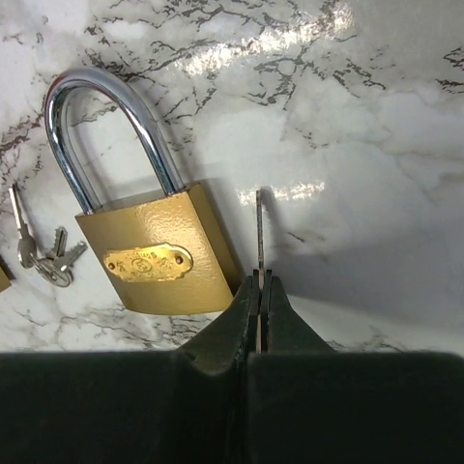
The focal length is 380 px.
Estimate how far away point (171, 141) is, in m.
0.140
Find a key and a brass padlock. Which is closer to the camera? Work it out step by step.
Key: pixel (57, 250), depth ≈ 20.1 cm
Brass padlock: pixel (159, 246), depth ≈ 14.3 cm
Depths: 14.3 < 20.1
Closer: brass padlock
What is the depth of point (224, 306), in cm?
15.1
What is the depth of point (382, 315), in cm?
13.9
